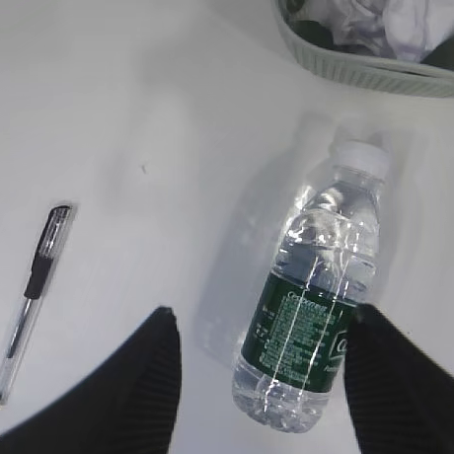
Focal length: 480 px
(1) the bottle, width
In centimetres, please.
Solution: Approximately 6.0 cm.
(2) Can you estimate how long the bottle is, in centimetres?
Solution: Best guess, 17.5 cm.
